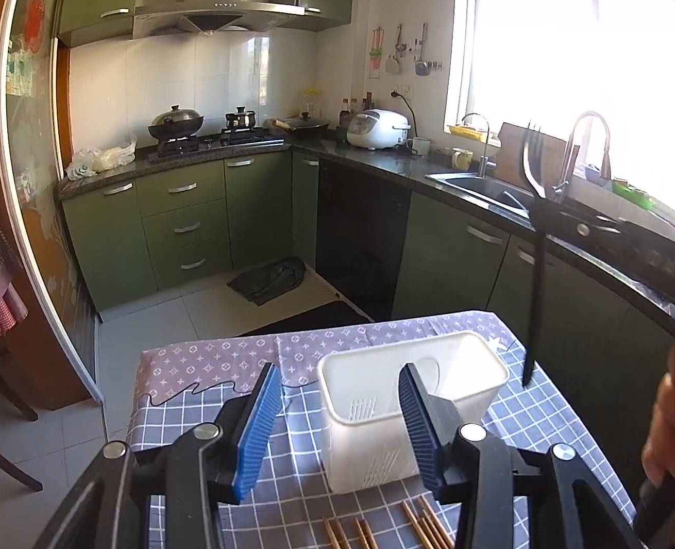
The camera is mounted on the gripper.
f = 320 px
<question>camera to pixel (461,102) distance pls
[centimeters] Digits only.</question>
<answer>142</answer>
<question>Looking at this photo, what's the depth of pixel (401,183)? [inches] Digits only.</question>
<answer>43</answer>
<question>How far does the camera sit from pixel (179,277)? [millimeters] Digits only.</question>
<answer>1641</answer>
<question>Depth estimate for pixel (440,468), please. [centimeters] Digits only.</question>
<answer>7</answer>
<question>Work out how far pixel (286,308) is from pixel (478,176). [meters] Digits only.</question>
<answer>1.17</answer>
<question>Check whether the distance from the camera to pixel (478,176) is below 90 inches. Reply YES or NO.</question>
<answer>YES</answer>
